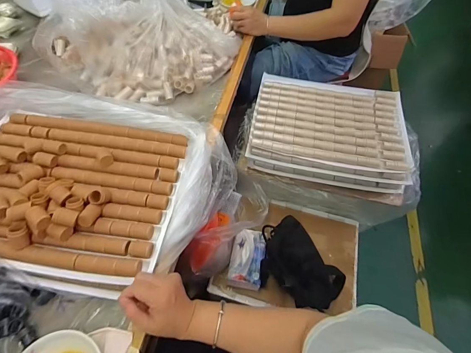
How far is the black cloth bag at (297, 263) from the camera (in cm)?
76.2
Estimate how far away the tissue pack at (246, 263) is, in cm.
78.4
